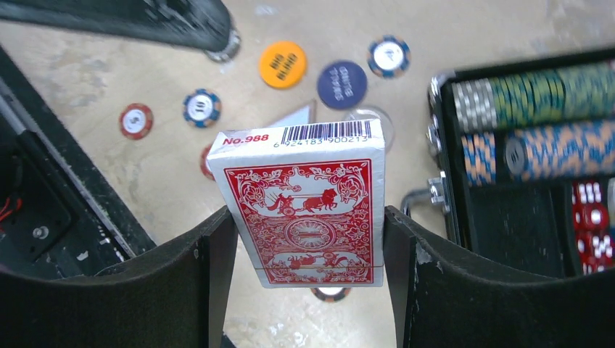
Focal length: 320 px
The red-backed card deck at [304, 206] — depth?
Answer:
~12 cm
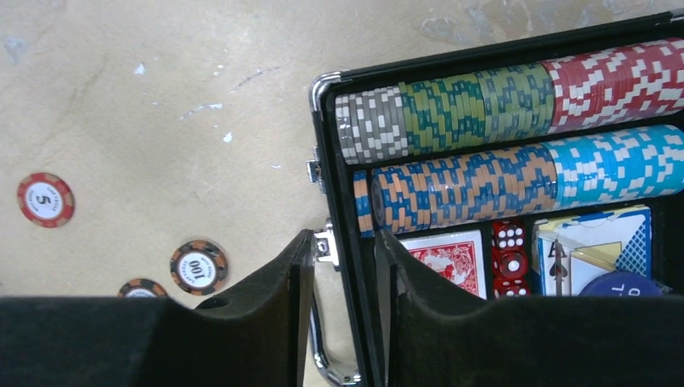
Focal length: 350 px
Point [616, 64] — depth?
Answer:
~17 cm
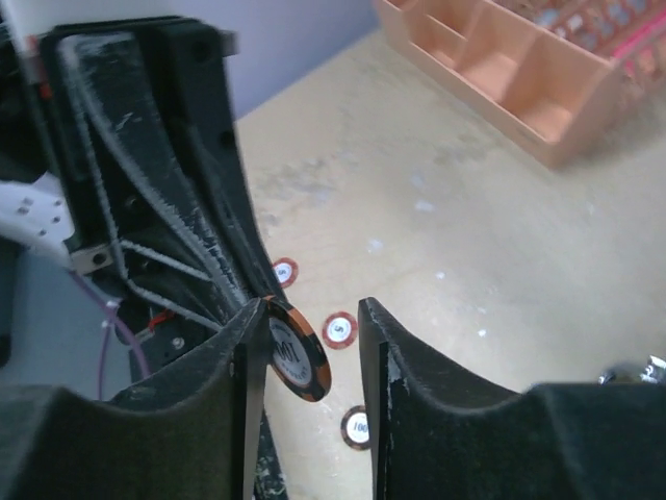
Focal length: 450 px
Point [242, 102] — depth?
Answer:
~73 cm
